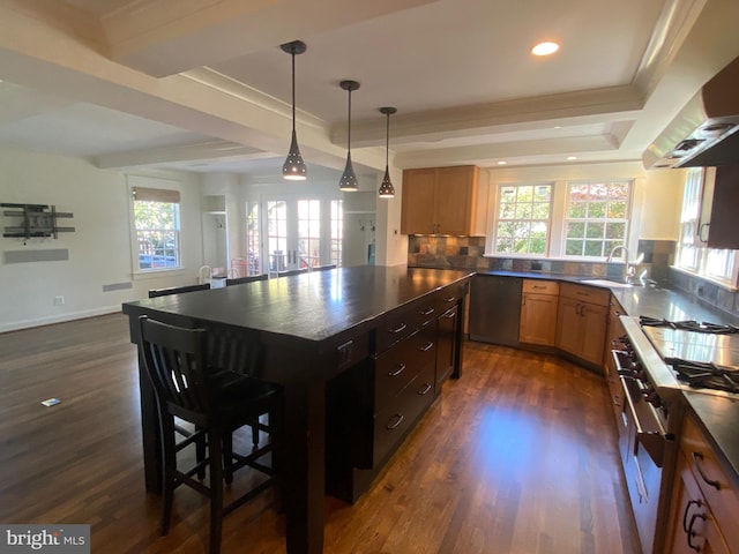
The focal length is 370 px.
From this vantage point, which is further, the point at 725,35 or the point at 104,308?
the point at 104,308

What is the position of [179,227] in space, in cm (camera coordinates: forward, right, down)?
(691, -357, -92)

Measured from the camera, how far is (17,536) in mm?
1670

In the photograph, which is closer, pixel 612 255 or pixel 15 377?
pixel 15 377

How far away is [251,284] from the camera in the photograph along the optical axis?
2.67 metres

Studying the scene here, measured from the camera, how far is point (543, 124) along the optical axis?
2.83 meters

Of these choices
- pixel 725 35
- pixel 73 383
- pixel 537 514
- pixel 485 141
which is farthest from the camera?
pixel 485 141

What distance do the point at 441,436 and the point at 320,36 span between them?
8.50ft

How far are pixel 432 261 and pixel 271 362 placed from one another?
4.14m

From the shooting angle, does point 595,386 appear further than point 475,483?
Yes

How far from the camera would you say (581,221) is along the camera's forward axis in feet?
14.7

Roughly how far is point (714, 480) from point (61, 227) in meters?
7.00

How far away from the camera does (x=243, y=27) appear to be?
1.62 m

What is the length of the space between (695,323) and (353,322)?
203 cm

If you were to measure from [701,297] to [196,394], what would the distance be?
11.7 feet

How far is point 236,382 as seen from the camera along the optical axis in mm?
1799

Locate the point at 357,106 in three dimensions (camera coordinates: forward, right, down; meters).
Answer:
(3.02, -0.10, -1.40)

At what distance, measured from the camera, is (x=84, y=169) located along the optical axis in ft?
18.1

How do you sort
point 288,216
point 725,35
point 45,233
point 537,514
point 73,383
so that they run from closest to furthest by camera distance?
1. point 725,35
2. point 537,514
3. point 73,383
4. point 45,233
5. point 288,216

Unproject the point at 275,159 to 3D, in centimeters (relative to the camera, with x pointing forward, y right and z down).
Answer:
(552, -141, -176)

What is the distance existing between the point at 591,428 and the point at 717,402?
169 cm

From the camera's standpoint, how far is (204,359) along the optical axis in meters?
1.39

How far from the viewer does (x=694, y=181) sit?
3439 millimetres
